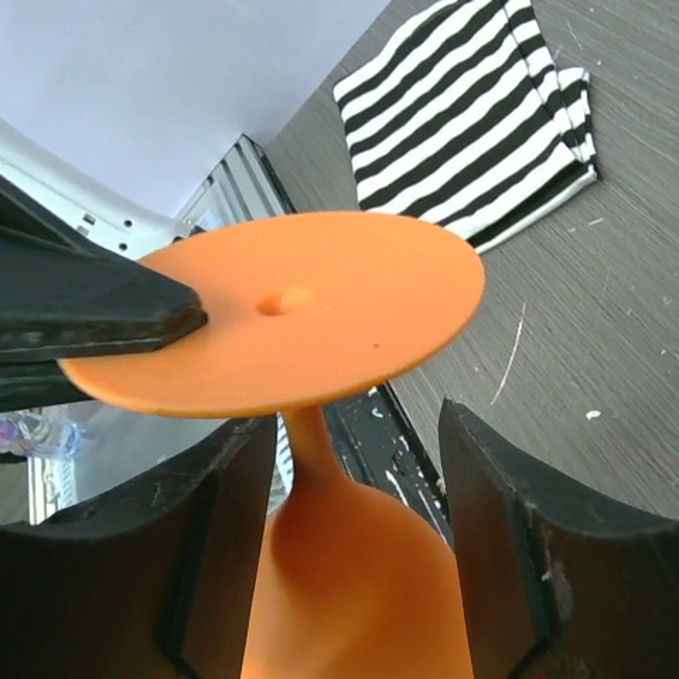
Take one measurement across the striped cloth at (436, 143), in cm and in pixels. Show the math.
Physical span ~ 20.1 cm
Opposite edges: (358, 196), (554, 65)
Span in the image = sqrt((554 - 358)**2 + (196 - 65)**2) = 236 px
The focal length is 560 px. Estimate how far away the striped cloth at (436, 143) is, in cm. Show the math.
Depth = focal length * physical span / span in the image = 560 * 20.1 / 236 = 47.7 cm
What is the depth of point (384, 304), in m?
0.092
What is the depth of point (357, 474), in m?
0.457
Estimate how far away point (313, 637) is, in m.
0.115
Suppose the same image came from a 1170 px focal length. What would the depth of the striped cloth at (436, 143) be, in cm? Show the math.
Depth = focal length * physical span / span in the image = 1170 * 20.1 / 236 = 99.6 cm
